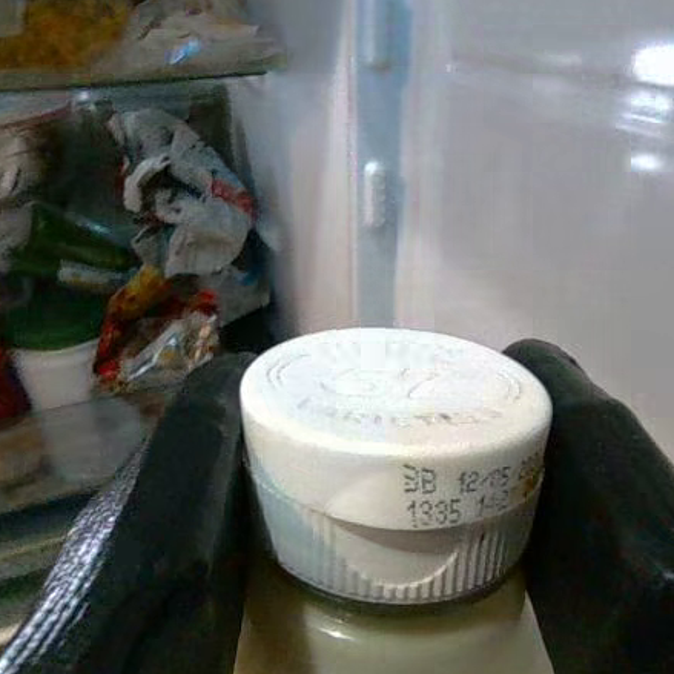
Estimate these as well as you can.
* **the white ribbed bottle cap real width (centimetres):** 3
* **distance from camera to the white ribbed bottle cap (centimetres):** 6
